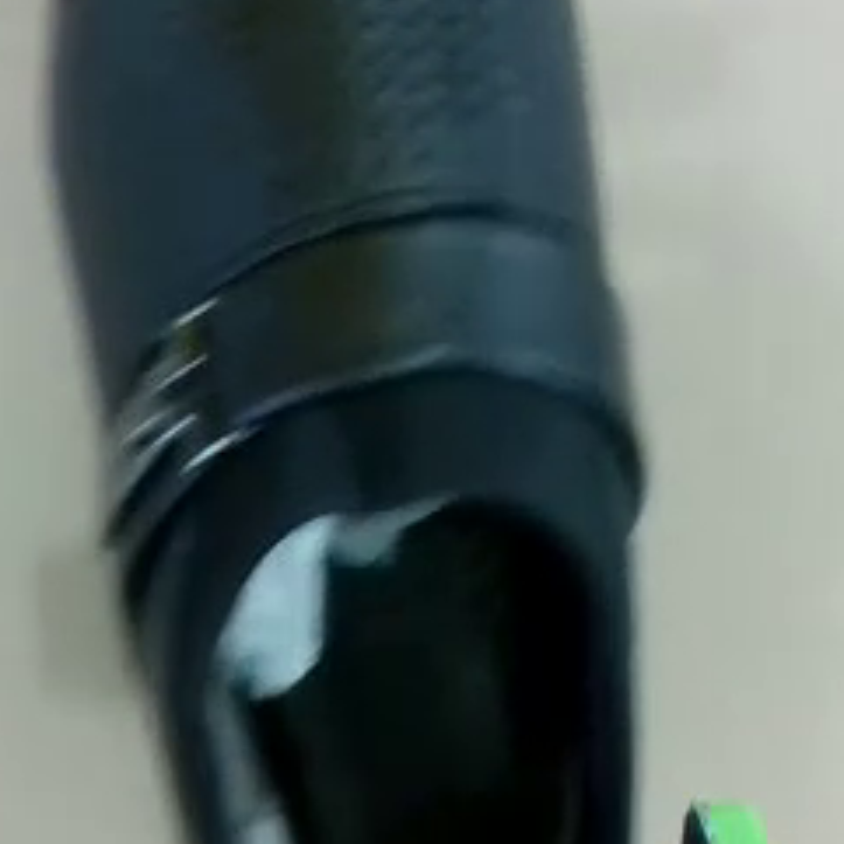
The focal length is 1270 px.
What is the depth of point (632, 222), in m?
0.24
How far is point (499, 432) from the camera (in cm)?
15.1
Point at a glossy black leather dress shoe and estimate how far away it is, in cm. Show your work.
Pixel: (323, 138)
Edges: (112, 428), (621, 351)
Size in the image = sqrt((621 - 112)**2 + (428 - 351)**2) = 515 px
True size ~ 7.1 cm
Distance = focal length * true size / size in the image = 1270 * 7.1 / 515 = 17.5 cm
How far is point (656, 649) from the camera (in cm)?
26.2
